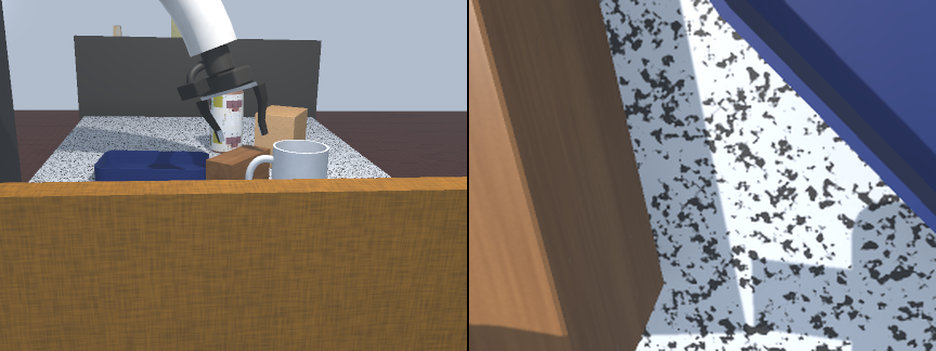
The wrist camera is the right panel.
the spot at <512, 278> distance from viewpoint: 4.0 in
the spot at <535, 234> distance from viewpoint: 3.8 in
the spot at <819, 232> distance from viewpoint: 5.9 in
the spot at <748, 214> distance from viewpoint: 5.9 in
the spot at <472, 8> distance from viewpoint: 3.4 in
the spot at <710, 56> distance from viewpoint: 5.4 in
